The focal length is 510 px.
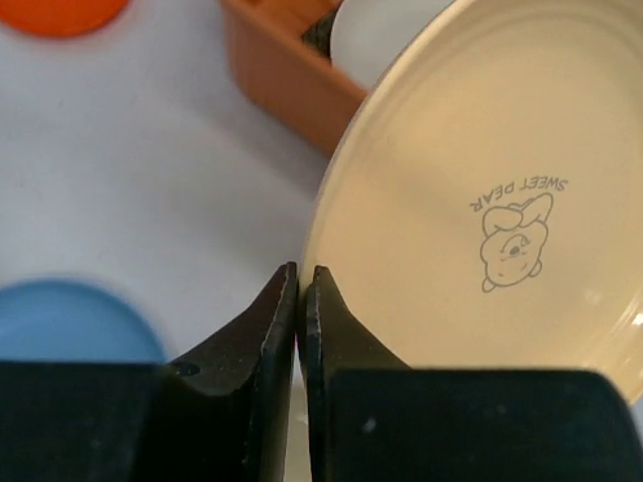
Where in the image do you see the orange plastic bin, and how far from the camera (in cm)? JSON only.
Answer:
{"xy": [250, 32], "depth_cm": 35.4}

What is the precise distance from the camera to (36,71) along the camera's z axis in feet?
1.53

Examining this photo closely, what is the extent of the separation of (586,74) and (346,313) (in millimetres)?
133

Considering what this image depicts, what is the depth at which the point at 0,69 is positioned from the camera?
462 mm

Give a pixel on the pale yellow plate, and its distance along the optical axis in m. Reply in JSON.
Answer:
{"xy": [532, 162], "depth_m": 0.184}

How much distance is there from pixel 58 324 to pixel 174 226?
0.402ft

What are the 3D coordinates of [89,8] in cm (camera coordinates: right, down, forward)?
(-22.7, -22.8, 48.4)

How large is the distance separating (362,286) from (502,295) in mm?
67

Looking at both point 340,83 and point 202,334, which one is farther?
point 202,334

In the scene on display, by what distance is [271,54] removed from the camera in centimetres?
36.2

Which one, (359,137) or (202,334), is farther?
(202,334)

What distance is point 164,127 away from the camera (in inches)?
18.69

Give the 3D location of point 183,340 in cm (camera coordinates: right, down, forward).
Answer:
(-11.7, 8.4, 43.3)

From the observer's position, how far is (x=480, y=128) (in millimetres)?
169

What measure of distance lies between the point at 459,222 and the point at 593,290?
0.294ft

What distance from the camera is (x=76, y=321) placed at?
0.42 meters

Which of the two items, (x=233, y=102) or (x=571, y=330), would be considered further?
(x=233, y=102)

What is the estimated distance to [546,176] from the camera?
0.19 metres

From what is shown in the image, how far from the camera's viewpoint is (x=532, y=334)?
0.727 ft
